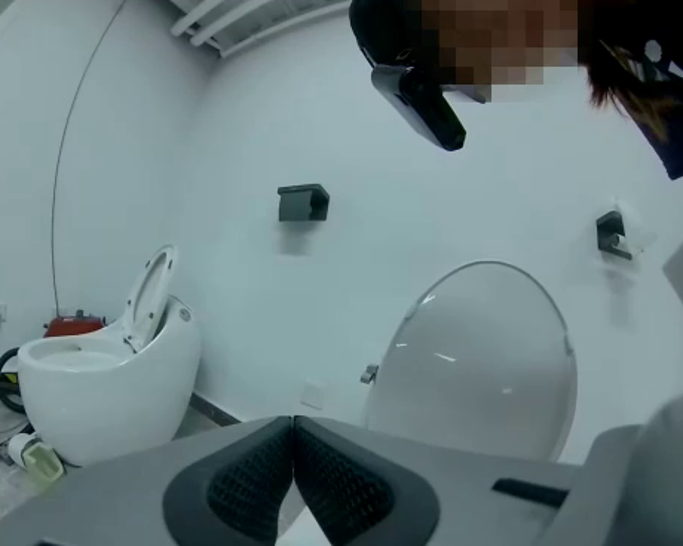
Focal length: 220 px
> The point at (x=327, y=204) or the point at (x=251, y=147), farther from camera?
The point at (x=251, y=147).
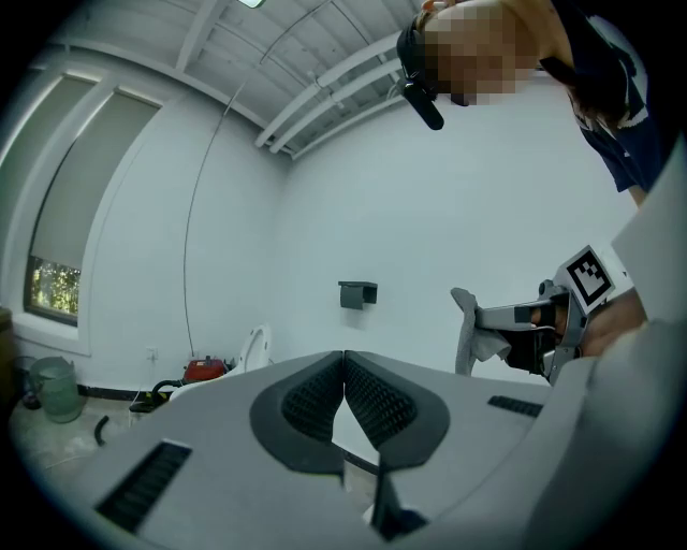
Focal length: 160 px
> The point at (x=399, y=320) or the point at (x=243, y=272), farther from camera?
The point at (x=243, y=272).
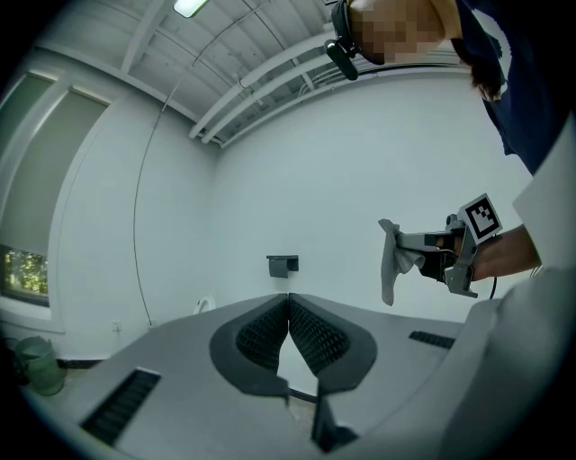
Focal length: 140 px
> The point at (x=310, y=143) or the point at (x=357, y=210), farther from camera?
The point at (x=310, y=143).
